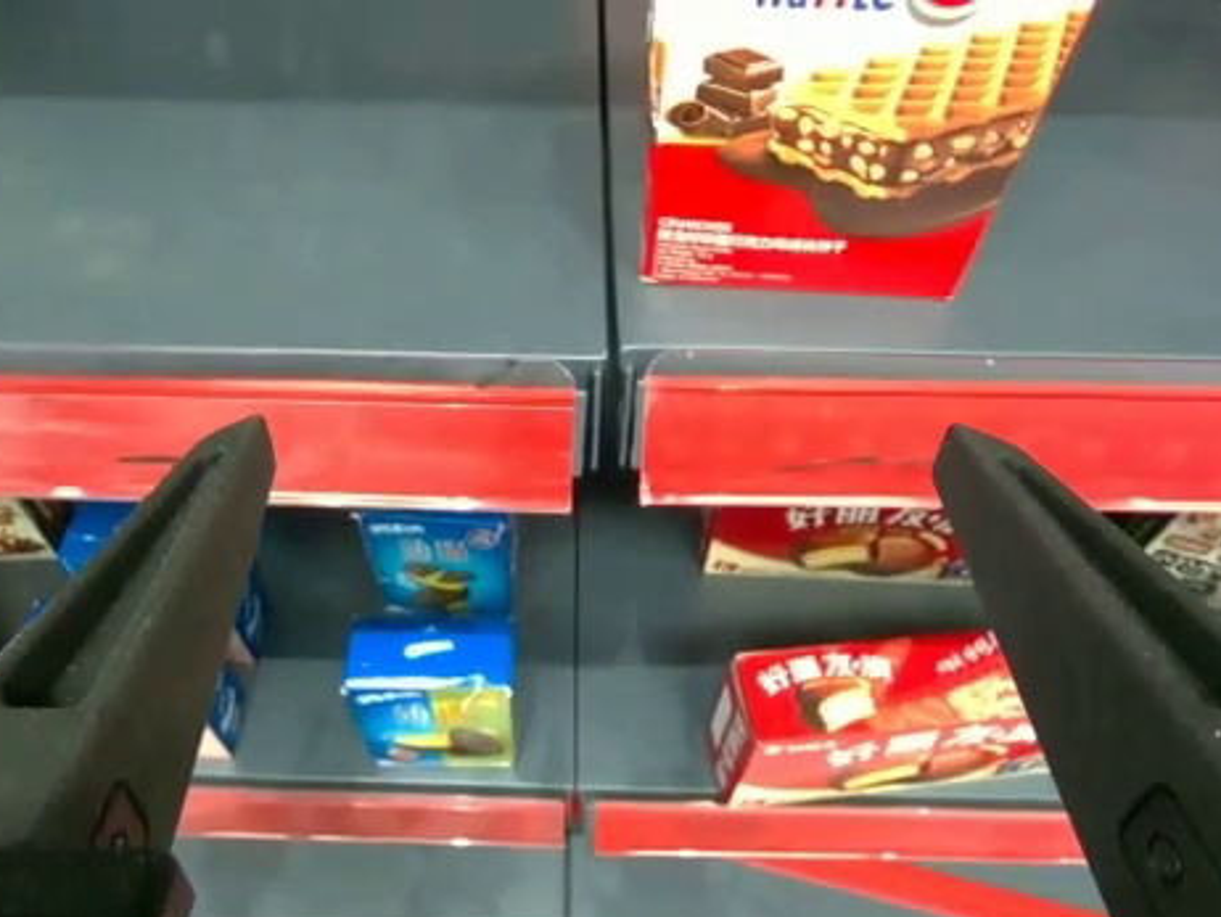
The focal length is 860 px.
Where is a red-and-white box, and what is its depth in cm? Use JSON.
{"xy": [849, 109], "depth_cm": 20.8}
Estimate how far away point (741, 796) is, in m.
0.541
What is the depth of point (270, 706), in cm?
60.4
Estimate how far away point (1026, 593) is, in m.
0.102
